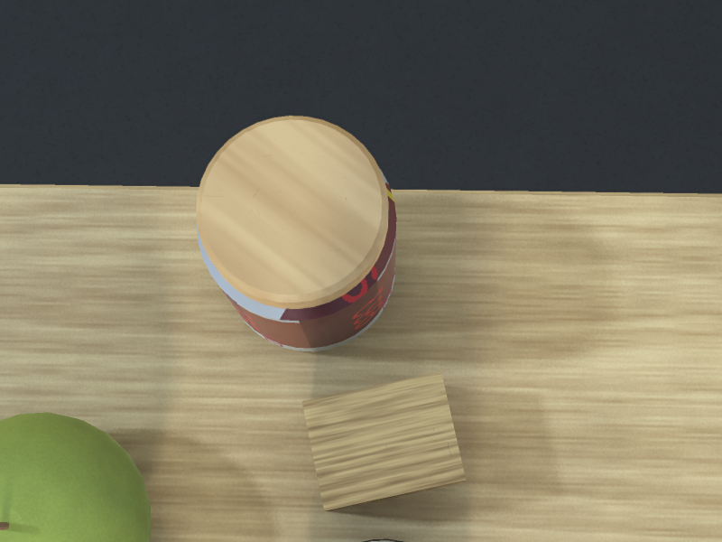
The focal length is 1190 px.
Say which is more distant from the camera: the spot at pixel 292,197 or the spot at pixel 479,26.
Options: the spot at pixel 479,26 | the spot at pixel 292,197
the spot at pixel 479,26
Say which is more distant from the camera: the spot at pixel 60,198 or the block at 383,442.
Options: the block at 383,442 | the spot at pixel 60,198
the spot at pixel 60,198
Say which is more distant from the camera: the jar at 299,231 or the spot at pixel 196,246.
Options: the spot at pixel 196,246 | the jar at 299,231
the spot at pixel 196,246
